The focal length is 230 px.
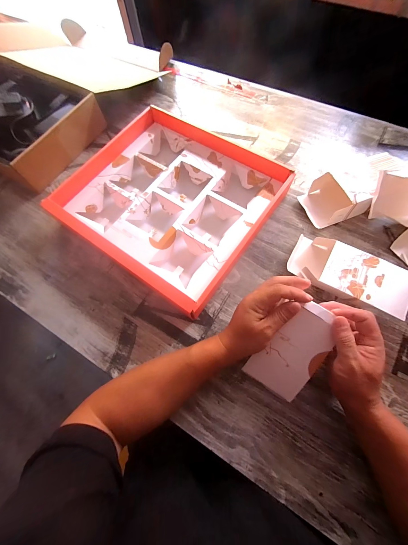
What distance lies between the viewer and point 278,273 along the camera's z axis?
44.5cm

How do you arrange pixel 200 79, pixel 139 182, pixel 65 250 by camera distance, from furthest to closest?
pixel 200 79, pixel 139 182, pixel 65 250

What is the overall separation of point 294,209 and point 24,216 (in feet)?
1.953

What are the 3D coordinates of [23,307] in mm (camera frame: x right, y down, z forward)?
(-350, 68, 453)

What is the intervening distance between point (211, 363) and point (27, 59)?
2.852 ft

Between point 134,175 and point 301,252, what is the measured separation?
403 millimetres

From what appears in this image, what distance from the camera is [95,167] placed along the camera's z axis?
50.6 centimetres

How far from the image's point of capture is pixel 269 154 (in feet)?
1.832

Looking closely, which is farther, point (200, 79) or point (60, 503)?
point (200, 79)

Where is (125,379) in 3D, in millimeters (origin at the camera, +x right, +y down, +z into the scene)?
(-112, 150, 331)

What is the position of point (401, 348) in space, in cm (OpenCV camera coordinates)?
(32.6, 12.5, 38.7)

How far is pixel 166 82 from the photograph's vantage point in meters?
0.685

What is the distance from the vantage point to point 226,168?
0.511m

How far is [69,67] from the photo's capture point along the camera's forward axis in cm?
63.2

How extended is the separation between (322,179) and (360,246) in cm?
15.1

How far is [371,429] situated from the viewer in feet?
0.988

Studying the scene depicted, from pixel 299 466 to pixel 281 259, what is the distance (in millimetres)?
327

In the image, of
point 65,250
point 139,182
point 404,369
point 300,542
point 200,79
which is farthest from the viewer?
point 200,79

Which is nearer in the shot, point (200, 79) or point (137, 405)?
point (137, 405)

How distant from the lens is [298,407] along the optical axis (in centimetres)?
36.5

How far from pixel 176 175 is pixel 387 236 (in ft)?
1.466

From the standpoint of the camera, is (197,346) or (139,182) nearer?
(197,346)

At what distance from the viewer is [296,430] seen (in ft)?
1.167
